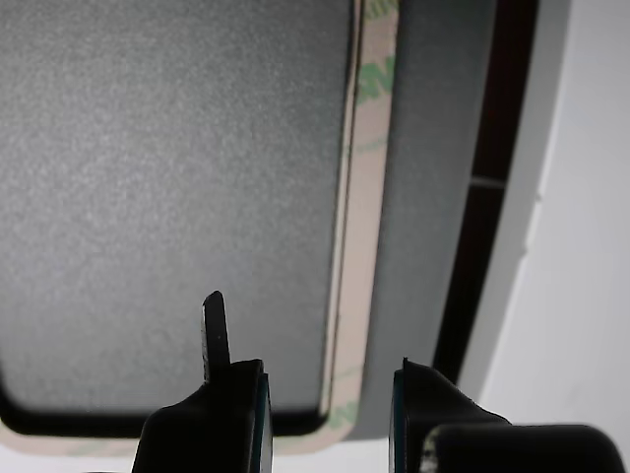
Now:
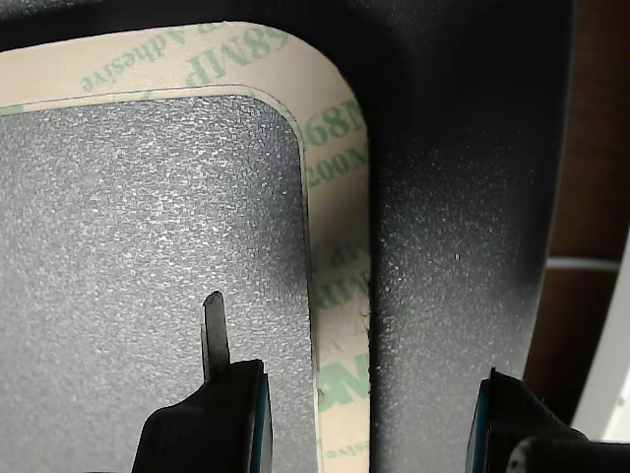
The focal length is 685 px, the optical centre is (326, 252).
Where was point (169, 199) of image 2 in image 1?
out of view
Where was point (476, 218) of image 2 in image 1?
out of view
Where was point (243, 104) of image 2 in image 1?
out of view
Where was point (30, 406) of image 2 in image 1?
[98, 146]
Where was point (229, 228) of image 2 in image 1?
out of view
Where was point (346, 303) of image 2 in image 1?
[384, 18]
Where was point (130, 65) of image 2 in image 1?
out of view
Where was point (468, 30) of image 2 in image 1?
out of view
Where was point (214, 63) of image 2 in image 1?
out of view
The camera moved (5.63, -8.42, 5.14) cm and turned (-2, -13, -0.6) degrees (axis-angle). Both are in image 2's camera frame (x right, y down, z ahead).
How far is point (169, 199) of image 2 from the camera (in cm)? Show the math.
In image 1: out of view, so can't triangulate
Depth ≈ 13.0 cm
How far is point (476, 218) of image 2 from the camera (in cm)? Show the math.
In image 1: out of view, so can't triangulate
Depth ≈ 13.1 cm
